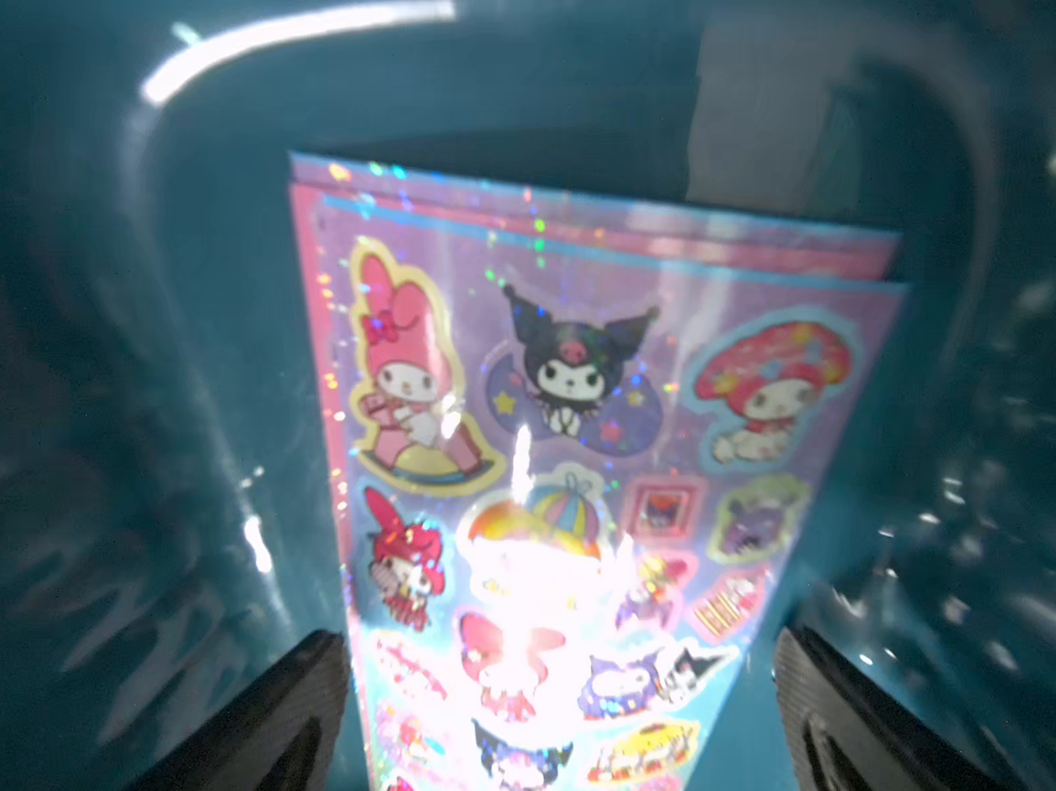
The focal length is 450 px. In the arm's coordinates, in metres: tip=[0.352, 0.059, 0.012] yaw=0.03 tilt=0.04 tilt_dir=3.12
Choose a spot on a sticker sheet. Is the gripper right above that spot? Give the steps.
Sticker sheet: pixel (587, 407)
Where the gripper would land: (554, 653)
Error right in the image ~ 0.006 m
Error up in the image ~ 0.053 m
Image right, in the arm's axes = (cos(yaw), sin(yaw)) = (cos(0.03), sin(0.03)) = (1.000, 0.030)
Image up, in the arm's axes = (-sin(yaw), cos(yaw)) = (-0.030, 1.000)
Move = error right * image right + error up * image up = 0.006 * (1.000, 0.030) + 0.053 * (-0.030, 1.000) = (0.004, 0.053) m
New position = tip + move = (0.352, 0.059) + (0.004, 0.053) = (0.356, 0.112) m
Distance to move = sqrt(0.004**2 + 0.053**2) = 0.053 m
Lined up (within 0.02 m)? 0.053 >= 0.02, so no
